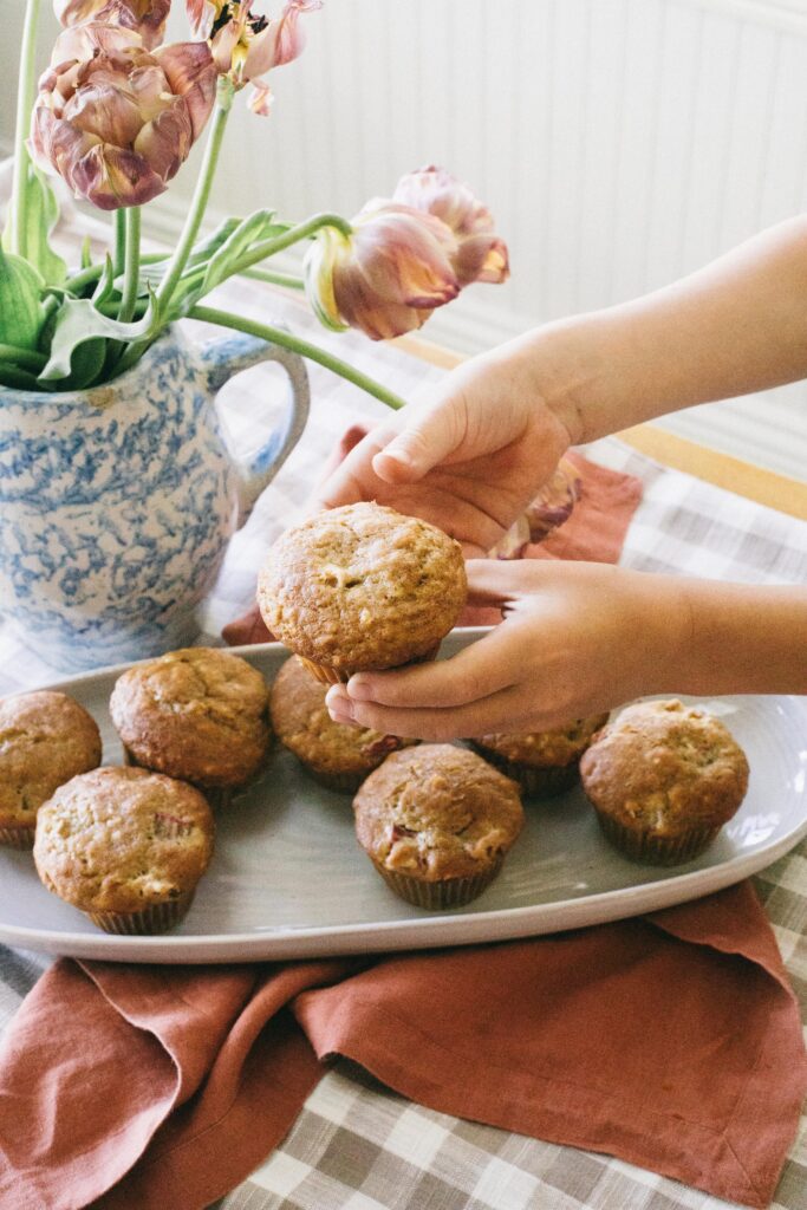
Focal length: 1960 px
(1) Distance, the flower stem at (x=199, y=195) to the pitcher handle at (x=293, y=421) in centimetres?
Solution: 16.7 cm
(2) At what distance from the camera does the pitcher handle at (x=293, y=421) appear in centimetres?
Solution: 86.1 cm
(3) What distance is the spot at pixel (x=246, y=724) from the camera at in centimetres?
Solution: 79.8 cm
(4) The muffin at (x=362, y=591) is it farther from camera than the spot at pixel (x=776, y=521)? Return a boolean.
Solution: false
